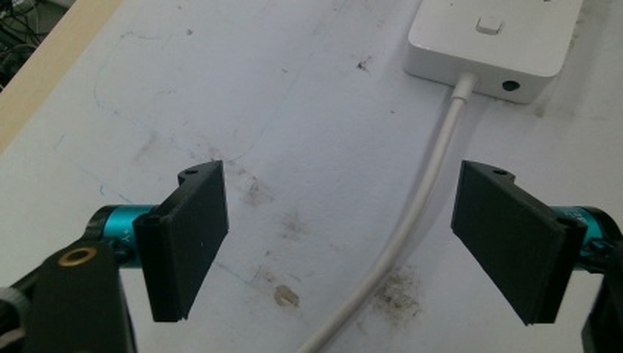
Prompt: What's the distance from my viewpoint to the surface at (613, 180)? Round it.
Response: 18 cm.

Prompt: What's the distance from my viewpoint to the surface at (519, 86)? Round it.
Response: 18 cm.

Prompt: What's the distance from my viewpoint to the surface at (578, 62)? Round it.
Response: 20 cm.

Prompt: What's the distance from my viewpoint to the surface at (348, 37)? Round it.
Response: 24 cm.

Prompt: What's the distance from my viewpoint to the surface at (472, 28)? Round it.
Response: 19 cm.

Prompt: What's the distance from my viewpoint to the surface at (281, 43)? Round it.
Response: 25 cm.

